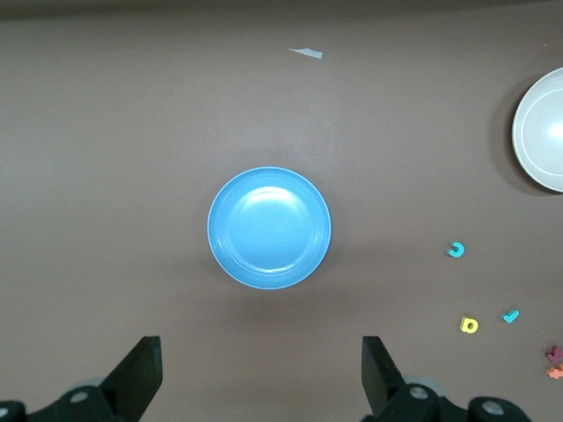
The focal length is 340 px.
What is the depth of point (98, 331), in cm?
58.6
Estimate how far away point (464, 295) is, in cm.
57.5
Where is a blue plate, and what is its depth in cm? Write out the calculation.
Location: (269, 229)
Endpoints: (207, 228), (331, 228)
Apparent size = 331 − 207 = 124 px
True size ≈ 19.9 cm
Distance = focal length × true size ÷ apparent size = 340 × 19.9 ÷ 124 = 54.6 cm
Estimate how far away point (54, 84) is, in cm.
55.6
